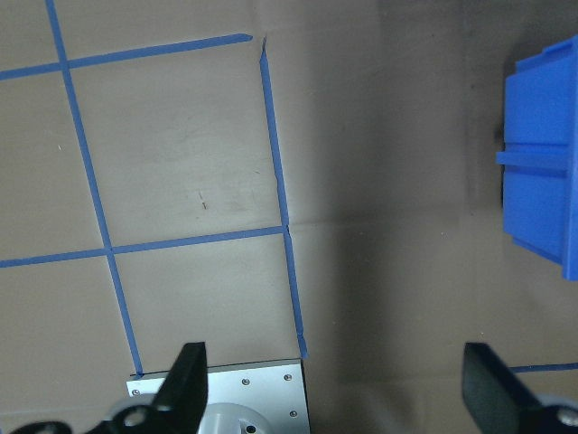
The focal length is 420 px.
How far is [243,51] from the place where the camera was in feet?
1.600

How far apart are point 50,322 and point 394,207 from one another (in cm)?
49.4

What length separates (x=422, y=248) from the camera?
539mm

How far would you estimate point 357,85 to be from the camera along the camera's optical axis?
493mm

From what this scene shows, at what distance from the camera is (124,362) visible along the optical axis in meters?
0.592

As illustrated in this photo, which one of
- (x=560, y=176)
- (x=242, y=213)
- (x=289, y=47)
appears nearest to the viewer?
(x=560, y=176)

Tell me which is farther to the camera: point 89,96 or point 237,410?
point 237,410

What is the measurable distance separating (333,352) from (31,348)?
42.8 centimetres

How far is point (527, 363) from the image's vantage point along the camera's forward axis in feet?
1.883

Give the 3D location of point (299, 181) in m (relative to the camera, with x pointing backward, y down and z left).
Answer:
(-0.523, -0.045, -0.008)

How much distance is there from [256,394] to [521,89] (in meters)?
0.504

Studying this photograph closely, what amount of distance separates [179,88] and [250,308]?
29.7 centimetres

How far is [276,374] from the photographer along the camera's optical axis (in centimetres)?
58.1

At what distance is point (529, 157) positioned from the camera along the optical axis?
420mm

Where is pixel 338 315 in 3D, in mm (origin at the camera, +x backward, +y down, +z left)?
(-565, 132, -61)

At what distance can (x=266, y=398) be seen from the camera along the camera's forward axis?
59.1 cm

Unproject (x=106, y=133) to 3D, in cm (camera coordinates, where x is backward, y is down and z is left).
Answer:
(-51.5, -10.3, 23.0)

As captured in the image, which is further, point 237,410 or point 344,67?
point 237,410

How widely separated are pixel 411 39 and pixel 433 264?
277 millimetres

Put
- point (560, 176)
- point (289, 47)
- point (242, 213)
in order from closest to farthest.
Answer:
point (560, 176)
point (289, 47)
point (242, 213)

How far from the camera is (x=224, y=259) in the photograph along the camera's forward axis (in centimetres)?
55.0

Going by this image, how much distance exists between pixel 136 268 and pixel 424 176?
39.2 centimetres
